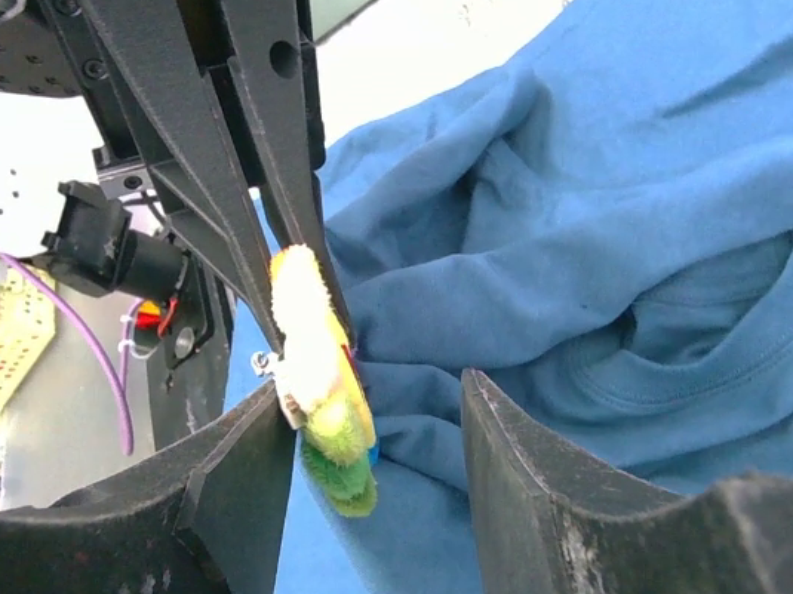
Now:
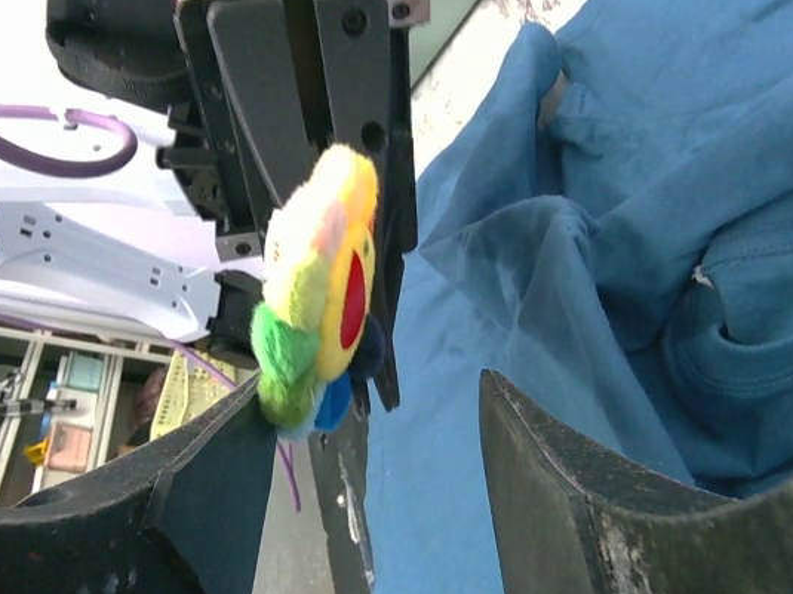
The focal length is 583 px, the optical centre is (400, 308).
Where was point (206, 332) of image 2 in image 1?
[43, 248]
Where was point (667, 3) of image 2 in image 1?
[611, 43]
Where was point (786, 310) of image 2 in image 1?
[676, 349]
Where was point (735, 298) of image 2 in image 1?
[641, 332]
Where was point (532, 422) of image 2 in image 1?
on the gripper
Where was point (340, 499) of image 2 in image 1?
hidden
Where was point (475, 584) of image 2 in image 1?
[336, 546]
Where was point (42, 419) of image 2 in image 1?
out of view
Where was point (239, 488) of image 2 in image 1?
on the gripper
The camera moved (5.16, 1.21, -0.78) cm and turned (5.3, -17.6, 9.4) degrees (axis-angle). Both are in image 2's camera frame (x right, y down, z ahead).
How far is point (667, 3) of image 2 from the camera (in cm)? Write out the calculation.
Match in image 1: (611, 43)
Lens distortion: small
With the camera's turn undone = (611, 43) rotated by (-5.3, 17.6, -9.4) degrees = (779, 19)
Parallax in x = 779 - 667 = 112 px
Pixels from centre = 779 - 400 = 379 px
Depth = (focal length × move right - pixels from centre × move ahead) / parallax = (583 × 5.16 - 379 × (-0.78)) / 112 = (3008.28 - (-295.62)) / 112 = 3303.9 / 112 = 29.5 cm
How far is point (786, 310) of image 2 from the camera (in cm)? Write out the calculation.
Match in image 1: (676, 349)
Lens distortion: small
With the camera's turn undone = (676, 349) rotated by (-5.3, 17.6, -9.4) degrees = (955, 346)
Parallax in x = 955 - 786 = 169 px
Pixels from centre = 955 - 400 = 555 px
Depth = (focal length × move right - pixels from centre × move ahead) / parallax = (583 × 5.16 - 555 × (-0.78)) / 169 = (3008.28 - (-432.9)) / 169 = 3441.18 / 169 = 20.4 cm
